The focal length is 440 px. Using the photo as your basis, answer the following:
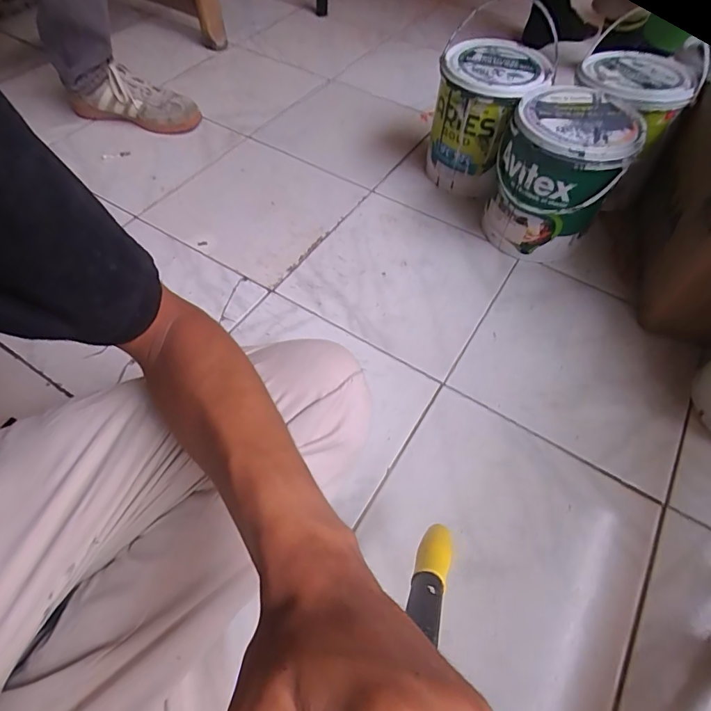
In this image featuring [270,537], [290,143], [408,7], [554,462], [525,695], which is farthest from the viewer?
[408,7]

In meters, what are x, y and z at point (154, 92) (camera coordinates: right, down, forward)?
(-0.407, -0.532, 0.886)

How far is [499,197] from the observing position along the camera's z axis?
0.717 m

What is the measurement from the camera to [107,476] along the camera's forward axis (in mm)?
354

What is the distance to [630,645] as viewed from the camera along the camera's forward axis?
45.3cm

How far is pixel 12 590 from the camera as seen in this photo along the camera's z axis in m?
0.312

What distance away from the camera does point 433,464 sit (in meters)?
0.536

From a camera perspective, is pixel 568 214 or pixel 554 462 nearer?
pixel 554 462

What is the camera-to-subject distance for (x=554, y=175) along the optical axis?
0.616 meters

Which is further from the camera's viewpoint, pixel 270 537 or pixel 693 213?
pixel 693 213

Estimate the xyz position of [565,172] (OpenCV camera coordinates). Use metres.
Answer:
(0.289, -0.251, 0.603)

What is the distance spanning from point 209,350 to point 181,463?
11.3 centimetres

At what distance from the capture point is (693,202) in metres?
0.625

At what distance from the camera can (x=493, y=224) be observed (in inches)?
28.95

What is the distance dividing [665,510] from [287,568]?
535 millimetres

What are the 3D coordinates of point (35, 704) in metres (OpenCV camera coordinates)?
(-0.234, 0.255, 0.320)

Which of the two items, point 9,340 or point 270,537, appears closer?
point 270,537

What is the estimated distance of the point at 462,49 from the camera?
2.449 ft

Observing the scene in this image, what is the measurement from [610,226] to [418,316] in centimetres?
44.6

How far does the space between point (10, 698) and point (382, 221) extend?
73.0 cm

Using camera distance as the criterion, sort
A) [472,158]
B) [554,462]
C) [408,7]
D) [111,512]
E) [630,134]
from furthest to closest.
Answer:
[408,7]
[472,158]
[630,134]
[554,462]
[111,512]

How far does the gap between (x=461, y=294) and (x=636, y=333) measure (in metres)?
0.277

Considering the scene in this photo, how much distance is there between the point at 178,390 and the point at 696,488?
61.8 centimetres
